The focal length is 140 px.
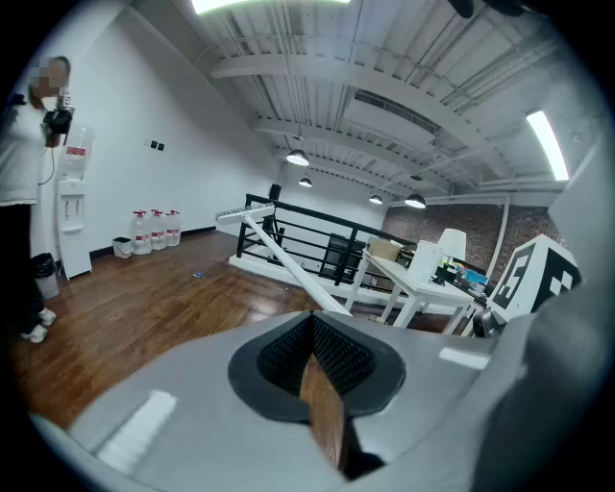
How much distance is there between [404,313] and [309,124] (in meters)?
3.99

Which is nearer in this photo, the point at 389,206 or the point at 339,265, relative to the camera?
the point at 339,265

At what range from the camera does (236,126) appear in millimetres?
2544

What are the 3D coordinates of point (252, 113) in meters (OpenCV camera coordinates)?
(-1.387, -3.177, 2.787)

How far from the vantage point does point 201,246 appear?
209.6 centimetres

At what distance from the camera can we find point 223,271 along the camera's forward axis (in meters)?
1.65

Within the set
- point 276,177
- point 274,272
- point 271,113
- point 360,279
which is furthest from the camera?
point 276,177

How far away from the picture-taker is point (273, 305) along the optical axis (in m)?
1.35

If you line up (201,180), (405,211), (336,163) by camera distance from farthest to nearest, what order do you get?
(405,211), (336,163), (201,180)

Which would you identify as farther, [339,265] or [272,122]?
[272,122]

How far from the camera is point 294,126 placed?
2.95m

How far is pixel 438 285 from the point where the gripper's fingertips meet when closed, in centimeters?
98.3

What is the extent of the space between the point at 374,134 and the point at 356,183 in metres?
4.66

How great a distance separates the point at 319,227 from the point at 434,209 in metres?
4.51

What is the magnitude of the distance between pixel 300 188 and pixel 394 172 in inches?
162.72

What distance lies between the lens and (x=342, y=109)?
214.5 cm

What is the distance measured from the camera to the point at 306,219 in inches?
252.99

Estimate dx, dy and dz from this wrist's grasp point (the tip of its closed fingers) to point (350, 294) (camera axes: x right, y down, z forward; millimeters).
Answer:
(436, 509, 1338)

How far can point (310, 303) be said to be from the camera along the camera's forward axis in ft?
5.12

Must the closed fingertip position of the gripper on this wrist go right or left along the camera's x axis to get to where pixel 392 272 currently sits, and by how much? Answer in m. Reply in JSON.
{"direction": "right", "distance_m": 0.515}

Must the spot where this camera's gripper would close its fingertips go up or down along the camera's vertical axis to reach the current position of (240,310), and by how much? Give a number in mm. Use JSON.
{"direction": "down", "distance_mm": 558}

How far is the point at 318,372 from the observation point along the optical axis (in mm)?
767

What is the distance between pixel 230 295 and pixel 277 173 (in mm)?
6113

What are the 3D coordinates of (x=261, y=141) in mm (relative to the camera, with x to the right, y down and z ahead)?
(-1427, -3085, 3869)

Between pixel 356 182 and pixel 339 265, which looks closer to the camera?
pixel 339 265

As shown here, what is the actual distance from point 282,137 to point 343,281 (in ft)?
15.19

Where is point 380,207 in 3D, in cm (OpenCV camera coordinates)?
(360.5, -171.9, 675.0)
